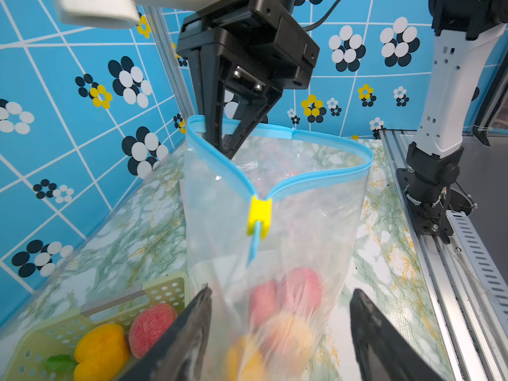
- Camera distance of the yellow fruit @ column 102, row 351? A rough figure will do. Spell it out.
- twenty-nine centimetres
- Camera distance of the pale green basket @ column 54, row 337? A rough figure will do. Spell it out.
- thirty centimetres
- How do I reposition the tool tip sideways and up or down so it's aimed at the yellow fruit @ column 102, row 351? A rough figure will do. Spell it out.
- twenty-four centimetres left, then twenty-four centimetres down
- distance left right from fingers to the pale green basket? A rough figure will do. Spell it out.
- thirty-two centimetres left
